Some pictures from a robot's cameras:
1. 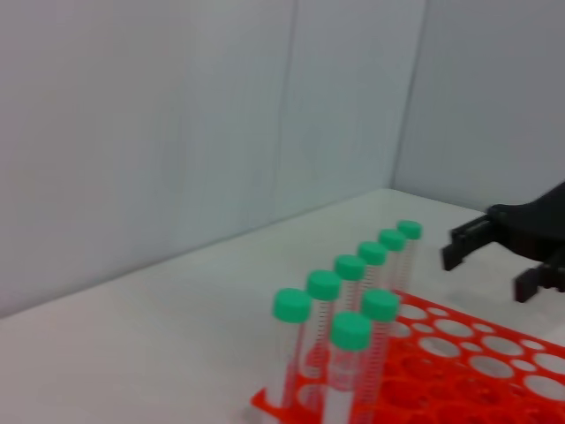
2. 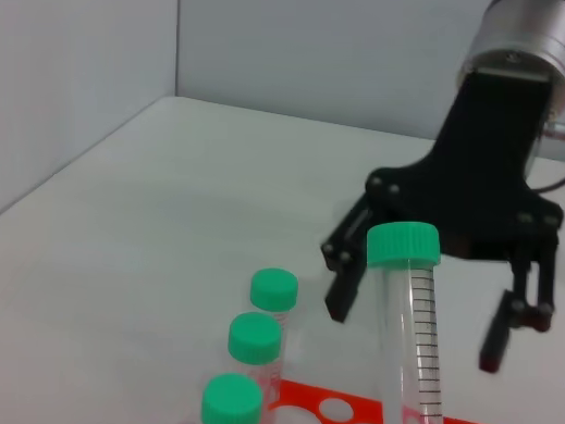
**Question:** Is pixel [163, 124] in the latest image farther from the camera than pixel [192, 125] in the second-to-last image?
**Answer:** yes

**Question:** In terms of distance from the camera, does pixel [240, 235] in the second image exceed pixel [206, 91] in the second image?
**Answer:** no

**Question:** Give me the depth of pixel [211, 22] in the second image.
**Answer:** roughly 79.5cm

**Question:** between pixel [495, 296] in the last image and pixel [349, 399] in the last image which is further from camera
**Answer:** pixel [495, 296] in the last image

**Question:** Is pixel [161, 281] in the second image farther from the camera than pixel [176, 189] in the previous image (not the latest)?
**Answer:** no

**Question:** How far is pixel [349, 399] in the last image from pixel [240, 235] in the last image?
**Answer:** roughly 24.7cm

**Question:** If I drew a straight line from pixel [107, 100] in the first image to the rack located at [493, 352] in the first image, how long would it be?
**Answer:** roughly 38.1cm

